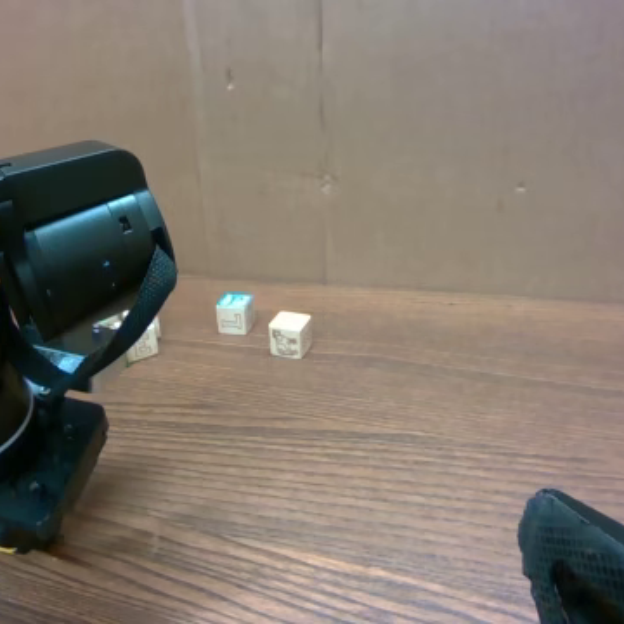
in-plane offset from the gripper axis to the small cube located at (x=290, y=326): 3.0 cm to the right, 14.6 cm down
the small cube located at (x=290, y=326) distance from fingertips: 39.9 cm
